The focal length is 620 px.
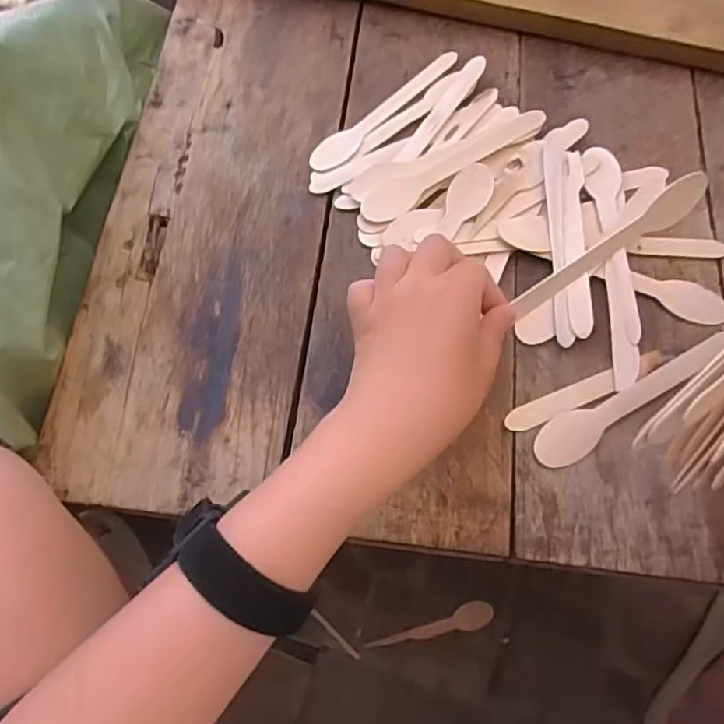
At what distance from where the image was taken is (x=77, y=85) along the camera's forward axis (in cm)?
41.6

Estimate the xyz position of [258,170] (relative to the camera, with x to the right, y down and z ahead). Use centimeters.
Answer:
(-7.8, -14.4, 46.5)

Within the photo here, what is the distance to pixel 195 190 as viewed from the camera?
0.460 m

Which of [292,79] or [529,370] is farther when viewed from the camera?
[292,79]

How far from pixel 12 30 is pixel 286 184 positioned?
19.2cm

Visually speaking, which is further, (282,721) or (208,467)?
(282,721)

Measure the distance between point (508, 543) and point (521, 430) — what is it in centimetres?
6.8

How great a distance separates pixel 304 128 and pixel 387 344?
240mm

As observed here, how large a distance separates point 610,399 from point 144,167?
14.65 inches

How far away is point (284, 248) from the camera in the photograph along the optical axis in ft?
1.438

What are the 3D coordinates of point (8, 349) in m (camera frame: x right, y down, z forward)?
(-0.199, -0.007, 0.347)

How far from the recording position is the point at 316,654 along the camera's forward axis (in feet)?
2.229

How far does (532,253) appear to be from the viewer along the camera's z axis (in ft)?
1.389

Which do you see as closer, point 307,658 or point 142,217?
point 142,217

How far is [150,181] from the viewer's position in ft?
1.522

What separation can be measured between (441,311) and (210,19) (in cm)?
37.5

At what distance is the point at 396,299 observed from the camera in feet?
1.089

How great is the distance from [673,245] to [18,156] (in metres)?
0.426

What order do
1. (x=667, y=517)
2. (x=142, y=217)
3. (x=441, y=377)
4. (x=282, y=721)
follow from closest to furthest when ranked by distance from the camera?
(x=441, y=377) < (x=667, y=517) < (x=142, y=217) < (x=282, y=721)

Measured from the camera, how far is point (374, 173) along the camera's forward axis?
1.478 ft

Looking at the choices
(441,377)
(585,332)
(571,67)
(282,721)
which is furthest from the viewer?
(282,721)

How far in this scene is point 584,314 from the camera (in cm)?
40.0

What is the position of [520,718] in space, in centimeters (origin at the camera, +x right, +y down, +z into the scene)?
(16.7, 37.6, 64.9)
